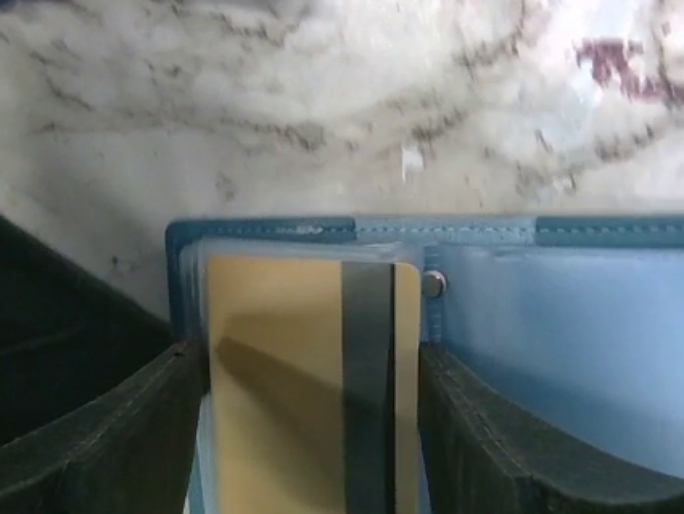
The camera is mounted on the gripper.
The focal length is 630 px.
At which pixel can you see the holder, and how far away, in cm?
(647,353), 13.2 centimeters

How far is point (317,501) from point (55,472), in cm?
8.9

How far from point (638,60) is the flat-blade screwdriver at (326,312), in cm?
no flat-blade screwdriver visible

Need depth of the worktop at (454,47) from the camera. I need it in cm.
14.5

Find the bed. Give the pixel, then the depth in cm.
not in frame

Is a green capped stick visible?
no

